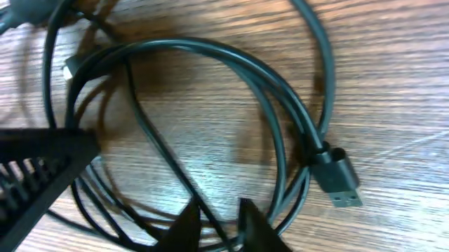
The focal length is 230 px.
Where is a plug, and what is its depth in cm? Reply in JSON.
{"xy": [332, 170], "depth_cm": 9.0}
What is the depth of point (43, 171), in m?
0.105
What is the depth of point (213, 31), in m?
0.096
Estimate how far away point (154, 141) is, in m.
0.120
